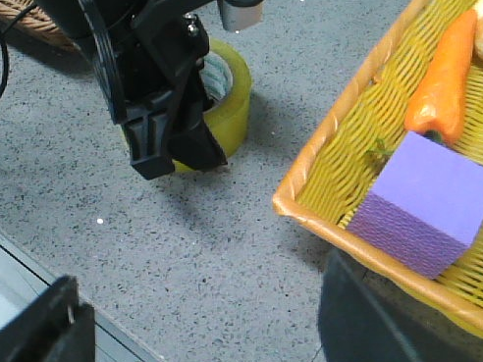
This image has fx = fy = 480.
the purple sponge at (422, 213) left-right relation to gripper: Right
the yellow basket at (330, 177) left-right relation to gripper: Right
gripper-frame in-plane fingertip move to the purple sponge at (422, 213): Right by 5 inches; down by 2 inches
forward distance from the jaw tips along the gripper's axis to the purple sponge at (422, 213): 6 inches
